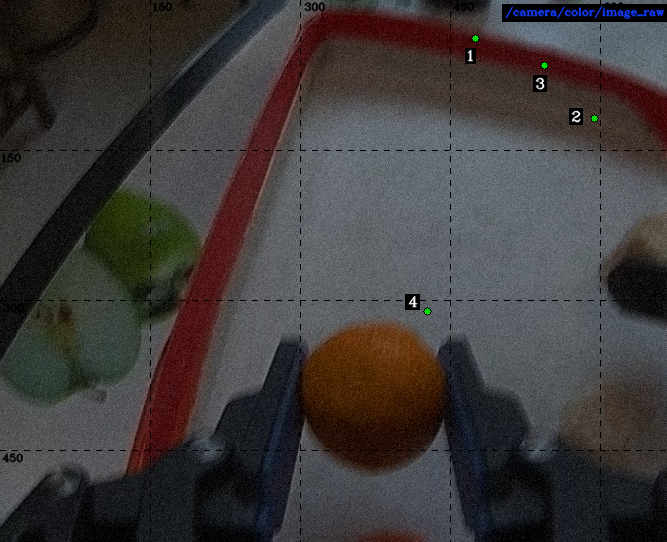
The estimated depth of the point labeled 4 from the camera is eighteen centimetres.
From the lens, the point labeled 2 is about twenty-three centimetres away.
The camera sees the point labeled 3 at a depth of twenty-two centimetres.
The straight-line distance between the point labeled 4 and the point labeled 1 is fourteen centimetres.
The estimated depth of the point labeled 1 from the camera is twenty-two centimetres.
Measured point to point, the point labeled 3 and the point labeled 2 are four centimetres apart.
